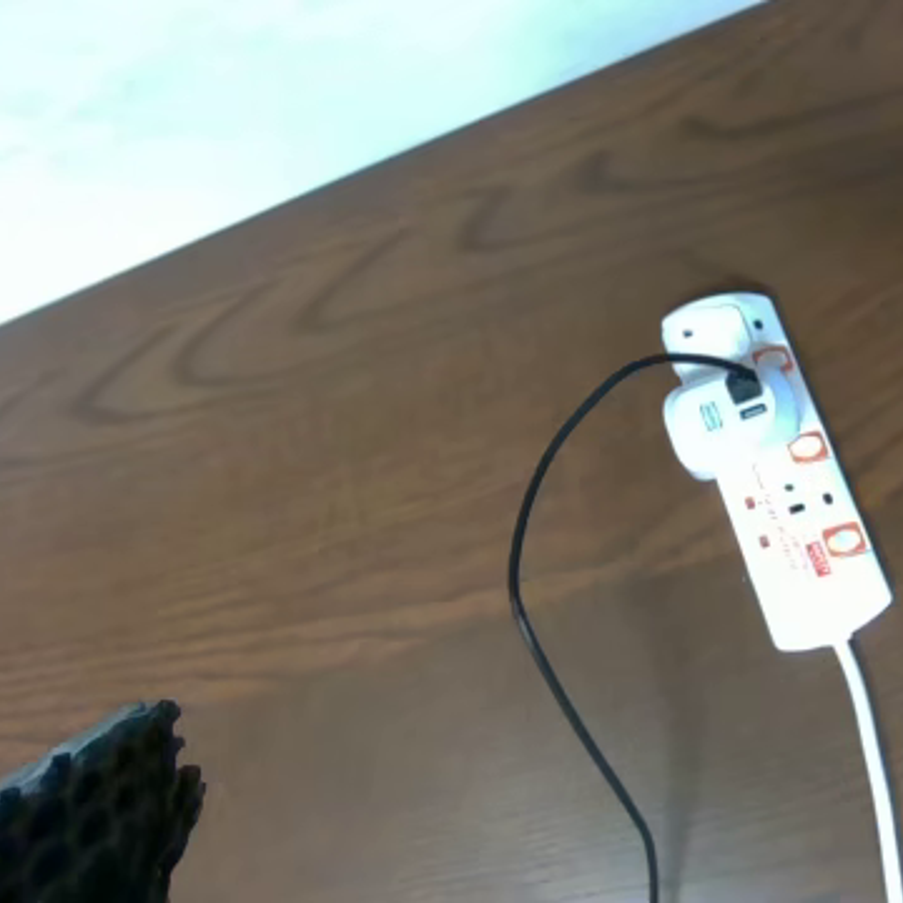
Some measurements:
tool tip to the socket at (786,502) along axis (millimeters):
324
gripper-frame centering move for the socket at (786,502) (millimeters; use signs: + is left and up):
-126, -142
